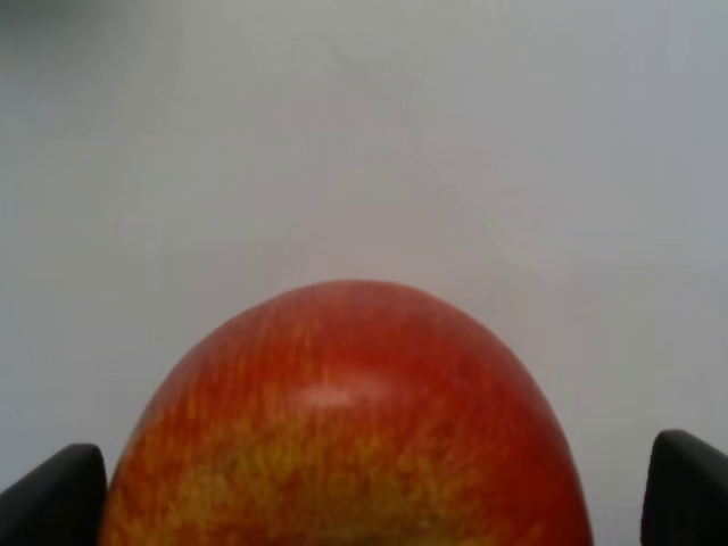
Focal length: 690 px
farther from camera (the spot at pixel (167,402) vs the spot at pixel (272,295)) - the spot at pixel (272,295)
closer to camera (the spot at pixel (307,342) vs the spot at pixel (588,302)) - the spot at pixel (307,342)
the spot at pixel (168,94) observed depth - 0.15 m
